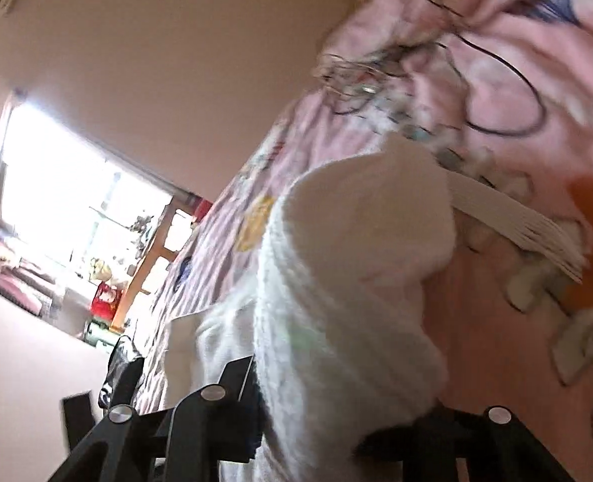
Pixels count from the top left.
The surface at x=119, y=201 — depth?
(A) 3987 millimetres (B) 2243 millimetres
B
Which is farther from the spot the photo was taken from, the surface at x=251, y=180 or the surface at x=410, y=87?
(A) the surface at x=410, y=87 (B) the surface at x=251, y=180
B
camera distance: the surface at x=157, y=226 less than the surface at x=89, y=128?
(A) Yes (B) No
B
How far do you reckon the surface at x=251, y=180 is from the surface at x=119, y=201?
(A) 4972 millimetres (B) 1999 millimetres (C) 7841 millimetres (D) 3153 millimetres
B
What's the depth to the surface at x=116, y=82?
(A) 1199 millimetres (B) 768 millimetres
A
Say the depth of the surface at x=484, y=294.
(A) 451 millimetres (B) 185 millimetres (C) 289 millimetres
B
